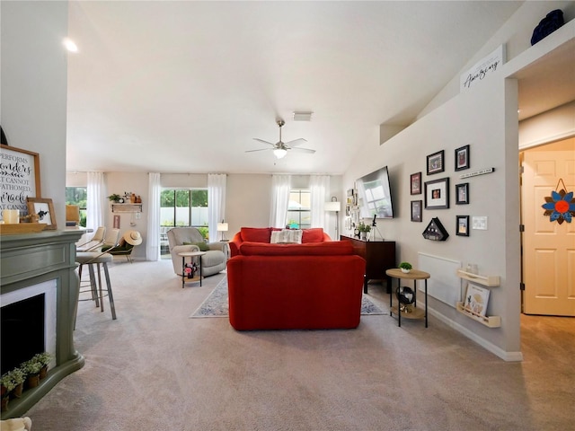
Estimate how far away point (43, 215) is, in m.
1.798
